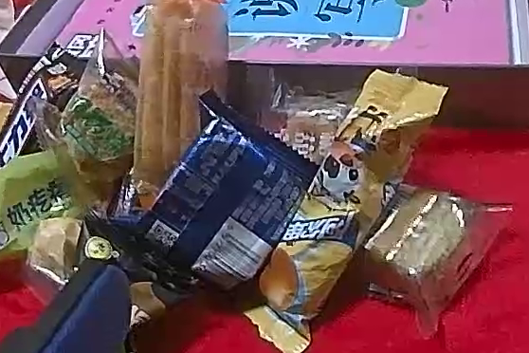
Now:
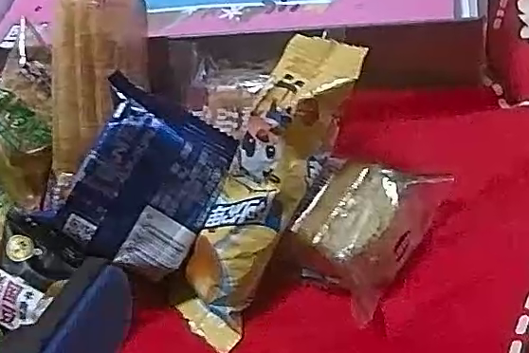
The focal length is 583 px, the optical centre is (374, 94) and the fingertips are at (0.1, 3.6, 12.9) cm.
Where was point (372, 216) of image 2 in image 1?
[441, 238]
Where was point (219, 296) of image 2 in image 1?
[293, 304]
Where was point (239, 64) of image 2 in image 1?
[313, 92]
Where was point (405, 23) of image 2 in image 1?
[465, 65]
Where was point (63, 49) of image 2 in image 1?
[153, 66]
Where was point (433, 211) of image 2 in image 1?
[492, 237]
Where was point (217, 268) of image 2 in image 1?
[293, 278]
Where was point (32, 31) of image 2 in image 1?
[111, 44]
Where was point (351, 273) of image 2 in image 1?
[420, 289]
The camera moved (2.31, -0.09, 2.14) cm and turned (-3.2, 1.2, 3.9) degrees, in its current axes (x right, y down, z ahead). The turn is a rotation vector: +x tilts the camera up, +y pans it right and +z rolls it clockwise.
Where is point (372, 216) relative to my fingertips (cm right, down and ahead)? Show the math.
In image 1: (441, 238)
Lens distortion: small
Without the rotation = (441, 238) rotated by (3.2, -1.2, -3.9) degrees = (436, 199)
Parallax in x = 436 - 372 = 64 px
Pixels from centre = 436 - 374 = 62 px
Depth = (focal length * move right - pixels from centre * move ahead) / parallax = (583 * 2.31 - 62 * 2.14) / 64 = (1346.73 - 132.68) / 64 = 1214.05 / 64 = 19.0 cm
Right of the camera = (x - centre x) * depth / focal length = (372 - 374) * 19.0 / 583 = -0.1 cm
Down from the camera = (y - centre y) * depth / focal length = (216 - 94) * 19.0 / 583 = 4.0 cm
Offset = (right, down, depth) - fingertips = (-0.1, 4.0, 19.0) - (0.1, 3.6, 12.9) = (-0.2, 0.4, 6.1) cm
Would closing now pinch that exact spot? no
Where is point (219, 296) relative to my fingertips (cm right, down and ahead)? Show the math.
In image 1: (293, 304)
Lens distortion: too large to triangulate
Estimated depth ≈ 18.4 cm
Right of the camera ≈ -5.2 cm
Down from the camera ≈ 6.8 cm
Offset = (right, down, depth) - fingertips = (-5.2, 6.8, 18.4) - (0.1, 3.6, 12.9) = (-5.3, 3.2, 5.5) cm
Would closing now pinch that exact spot? no
